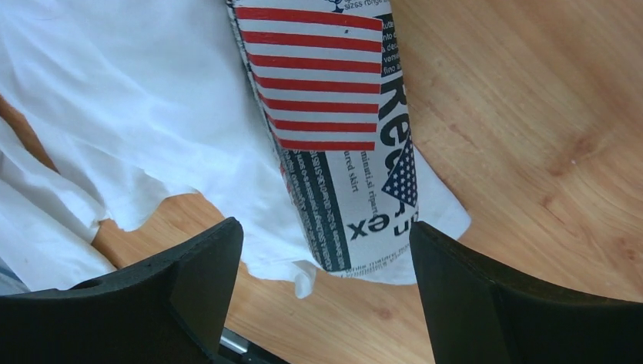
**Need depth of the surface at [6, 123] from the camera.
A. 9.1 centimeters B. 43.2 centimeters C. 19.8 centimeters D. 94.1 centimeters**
C

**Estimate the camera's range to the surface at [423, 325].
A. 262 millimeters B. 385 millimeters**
A

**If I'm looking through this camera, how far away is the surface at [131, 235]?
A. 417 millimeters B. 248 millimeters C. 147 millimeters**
B

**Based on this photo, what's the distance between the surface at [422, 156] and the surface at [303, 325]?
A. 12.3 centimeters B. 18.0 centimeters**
B

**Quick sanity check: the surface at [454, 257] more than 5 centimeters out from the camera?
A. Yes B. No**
A

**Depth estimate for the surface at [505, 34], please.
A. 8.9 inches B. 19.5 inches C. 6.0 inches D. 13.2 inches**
C

